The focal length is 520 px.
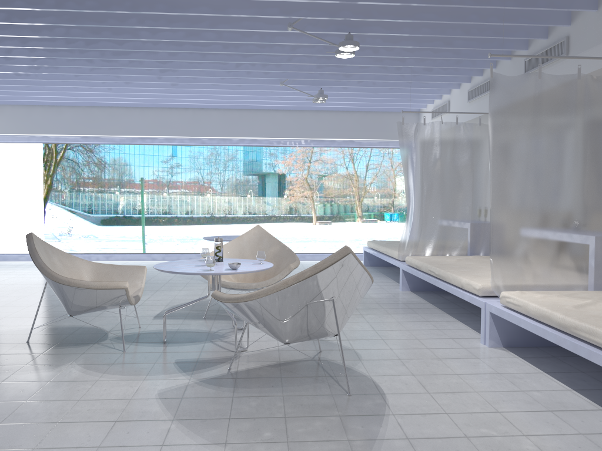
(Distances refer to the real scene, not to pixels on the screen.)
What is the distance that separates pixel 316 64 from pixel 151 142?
3825 mm

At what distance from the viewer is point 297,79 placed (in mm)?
6612

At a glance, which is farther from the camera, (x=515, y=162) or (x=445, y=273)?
(x=445, y=273)

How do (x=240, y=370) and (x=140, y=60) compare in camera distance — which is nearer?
(x=240, y=370)

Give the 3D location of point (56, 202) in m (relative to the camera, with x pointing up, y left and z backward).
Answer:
(0.44, 4.66, -9.92)

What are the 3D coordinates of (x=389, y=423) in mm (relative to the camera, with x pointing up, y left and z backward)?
(-878, -391, -2306)

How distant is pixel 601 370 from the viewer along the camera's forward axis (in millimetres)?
3061

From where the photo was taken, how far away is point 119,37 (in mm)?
4748

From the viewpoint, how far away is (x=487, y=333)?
3.54 metres

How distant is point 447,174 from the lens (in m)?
5.76

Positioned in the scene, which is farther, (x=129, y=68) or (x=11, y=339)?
(x=129, y=68)

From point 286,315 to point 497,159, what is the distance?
1860 mm

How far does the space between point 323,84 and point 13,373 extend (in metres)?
4.92

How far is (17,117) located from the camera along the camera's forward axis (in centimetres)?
810

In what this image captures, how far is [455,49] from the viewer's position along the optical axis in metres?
5.33

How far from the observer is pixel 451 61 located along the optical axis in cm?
568

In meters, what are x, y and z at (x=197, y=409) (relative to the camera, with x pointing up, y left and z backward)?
(-0.86, 0.49, -2.45)

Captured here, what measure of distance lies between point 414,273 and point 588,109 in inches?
89.6

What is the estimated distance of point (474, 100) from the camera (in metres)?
6.30

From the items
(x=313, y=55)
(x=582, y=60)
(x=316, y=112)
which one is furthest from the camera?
(x=316, y=112)

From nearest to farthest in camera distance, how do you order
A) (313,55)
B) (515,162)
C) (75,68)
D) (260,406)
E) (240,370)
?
1. (260,406)
2. (240,370)
3. (515,162)
4. (313,55)
5. (75,68)

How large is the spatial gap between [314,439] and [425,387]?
2.83 ft

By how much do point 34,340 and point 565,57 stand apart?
13.5ft
